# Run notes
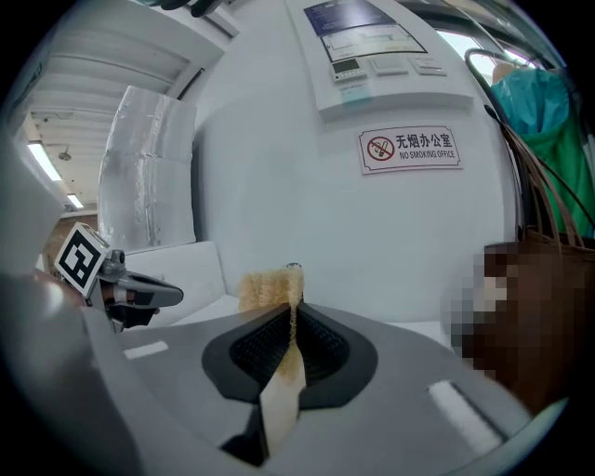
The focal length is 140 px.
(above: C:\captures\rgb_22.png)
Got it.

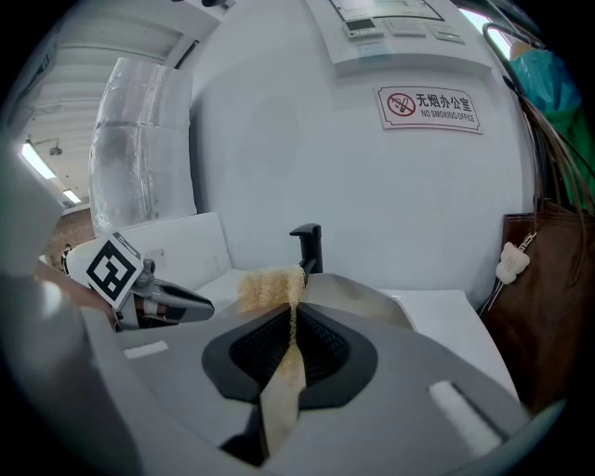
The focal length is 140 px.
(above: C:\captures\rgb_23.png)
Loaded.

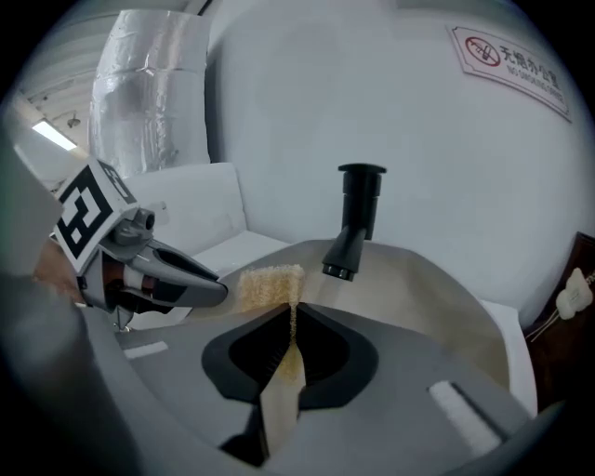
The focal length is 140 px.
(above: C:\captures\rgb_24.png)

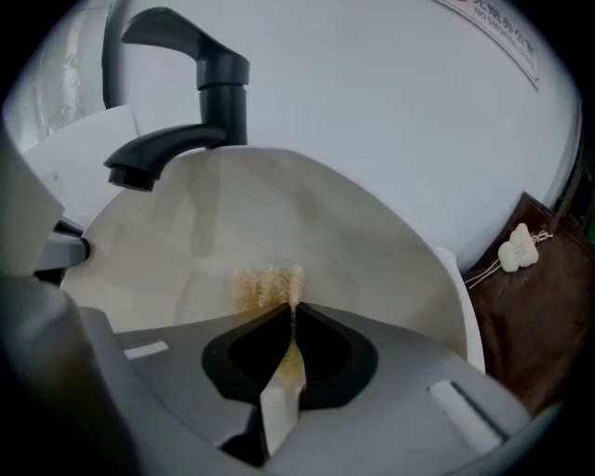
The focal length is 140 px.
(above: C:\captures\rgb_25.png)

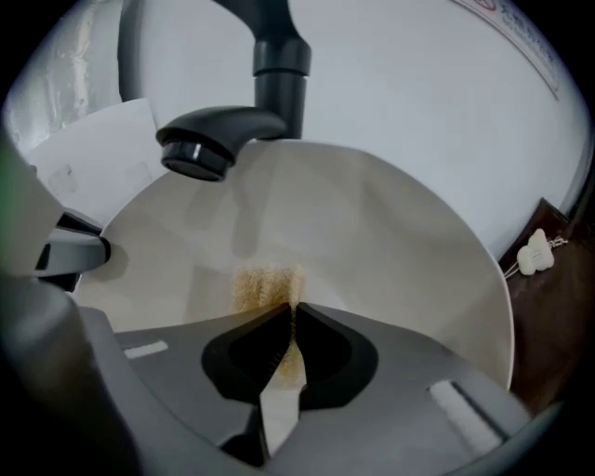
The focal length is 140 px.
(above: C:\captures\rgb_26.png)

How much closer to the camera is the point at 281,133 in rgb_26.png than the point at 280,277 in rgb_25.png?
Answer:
35 millimeters
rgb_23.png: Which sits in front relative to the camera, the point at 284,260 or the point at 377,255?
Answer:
The point at 377,255
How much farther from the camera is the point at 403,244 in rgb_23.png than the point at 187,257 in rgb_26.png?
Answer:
147 millimeters
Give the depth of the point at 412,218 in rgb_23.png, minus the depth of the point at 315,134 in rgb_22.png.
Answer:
-86 millimeters
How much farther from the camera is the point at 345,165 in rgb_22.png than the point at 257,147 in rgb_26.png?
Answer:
222 millimeters
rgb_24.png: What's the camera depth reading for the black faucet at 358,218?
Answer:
Roughly 147 millimeters
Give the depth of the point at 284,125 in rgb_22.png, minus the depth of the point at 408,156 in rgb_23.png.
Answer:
147 millimeters
